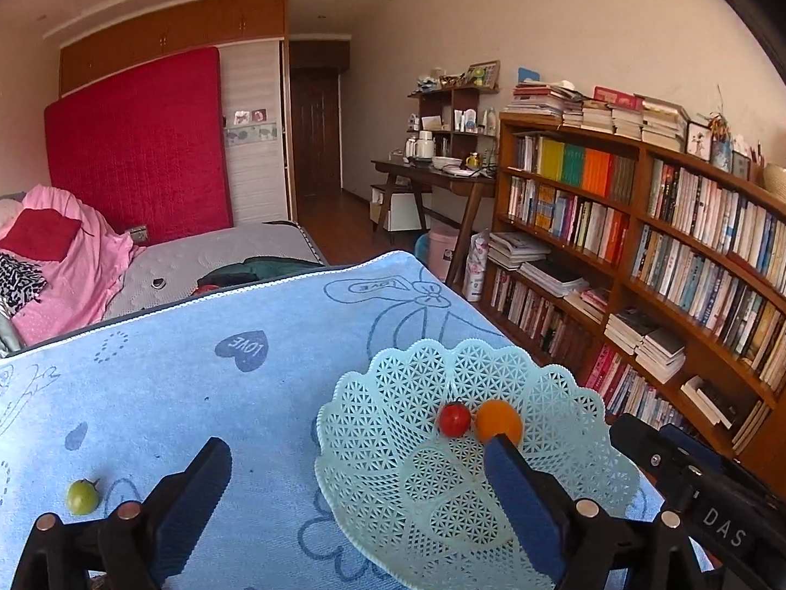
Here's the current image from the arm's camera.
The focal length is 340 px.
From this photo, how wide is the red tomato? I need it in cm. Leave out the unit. 2.7
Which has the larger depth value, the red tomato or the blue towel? blue towel
